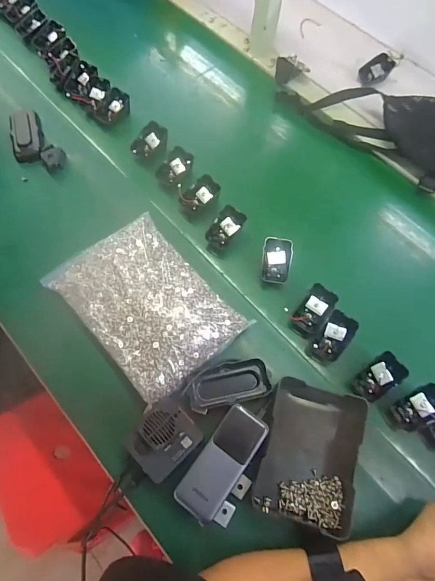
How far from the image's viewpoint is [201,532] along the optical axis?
0.462 metres

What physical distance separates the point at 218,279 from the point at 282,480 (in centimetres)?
29.6

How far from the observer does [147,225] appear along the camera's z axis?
591mm

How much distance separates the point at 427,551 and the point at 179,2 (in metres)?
1.127

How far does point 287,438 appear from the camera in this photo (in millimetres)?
492

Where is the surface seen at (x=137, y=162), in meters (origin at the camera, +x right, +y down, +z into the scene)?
(-0.141, -0.226, 0.654)

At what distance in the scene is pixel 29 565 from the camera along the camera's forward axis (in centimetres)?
105.1

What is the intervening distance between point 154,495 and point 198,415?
0.359 feet

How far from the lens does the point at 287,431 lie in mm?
495

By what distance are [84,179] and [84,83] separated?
22.2 cm

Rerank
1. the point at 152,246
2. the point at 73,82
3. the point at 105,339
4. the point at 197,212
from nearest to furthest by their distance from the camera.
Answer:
the point at 105,339, the point at 152,246, the point at 197,212, the point at 73,82

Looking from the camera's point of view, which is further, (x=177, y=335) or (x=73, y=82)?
(x=73, y=82)

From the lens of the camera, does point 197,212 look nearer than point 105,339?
No

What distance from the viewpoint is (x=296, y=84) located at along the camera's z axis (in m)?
0.759

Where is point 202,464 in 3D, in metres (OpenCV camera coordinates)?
(-0.018, 0.206, 0.439)

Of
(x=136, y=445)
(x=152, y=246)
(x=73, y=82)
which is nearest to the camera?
(x=136, y=445)

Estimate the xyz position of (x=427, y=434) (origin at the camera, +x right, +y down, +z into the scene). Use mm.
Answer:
(280, 191, 494)

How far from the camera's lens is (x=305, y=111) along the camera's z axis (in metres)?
0.739

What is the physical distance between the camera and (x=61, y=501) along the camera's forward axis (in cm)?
71.4

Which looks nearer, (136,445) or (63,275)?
(136,445)

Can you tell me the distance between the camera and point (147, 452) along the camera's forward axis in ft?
1.468

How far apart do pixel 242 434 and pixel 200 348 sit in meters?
0.120

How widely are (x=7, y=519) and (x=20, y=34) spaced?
0.963 m
